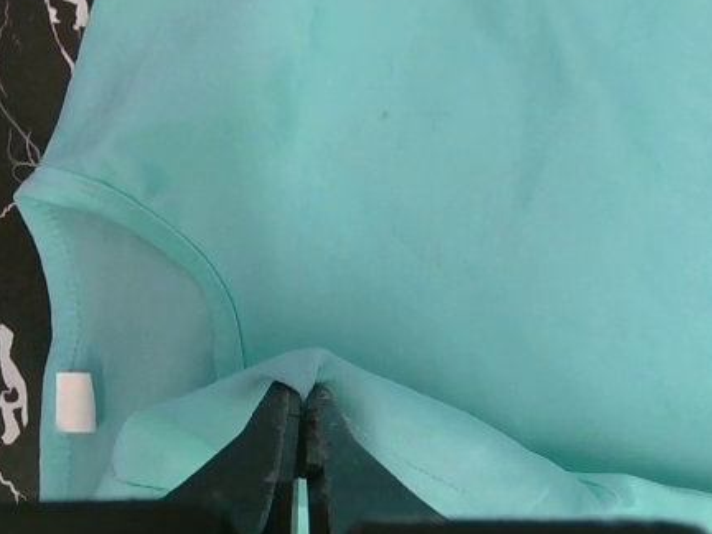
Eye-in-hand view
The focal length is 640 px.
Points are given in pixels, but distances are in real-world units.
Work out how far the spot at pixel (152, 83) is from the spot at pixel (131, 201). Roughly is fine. They're about 0.06 m apart.
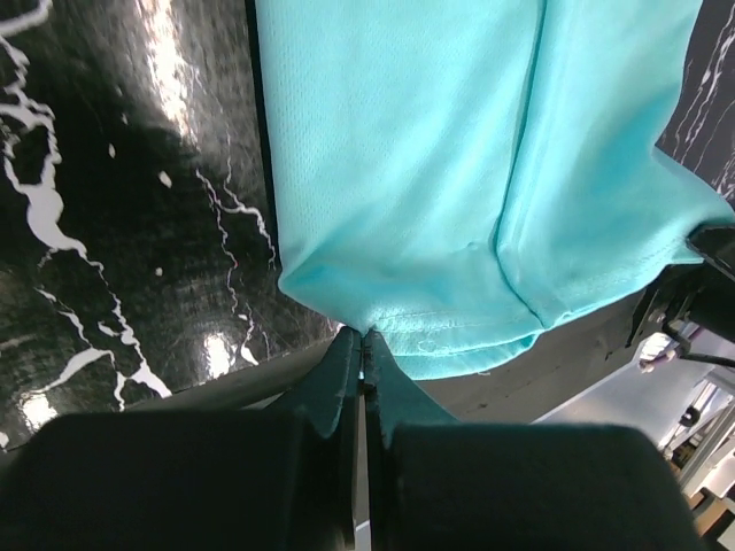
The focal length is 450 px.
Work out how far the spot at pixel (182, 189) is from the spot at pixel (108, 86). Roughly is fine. They're about 0.03 m apart.
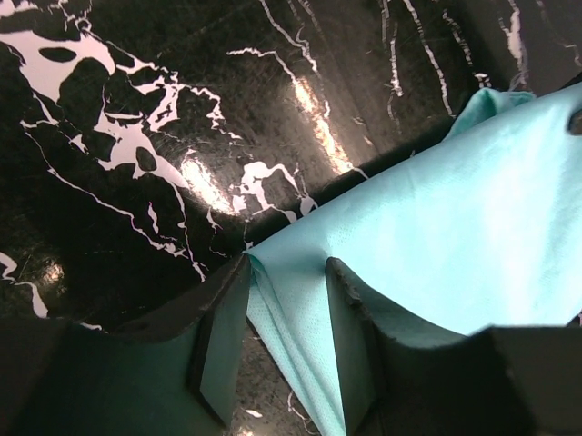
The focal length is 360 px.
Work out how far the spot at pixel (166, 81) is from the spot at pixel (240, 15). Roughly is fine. They're about 0.04 m apart.
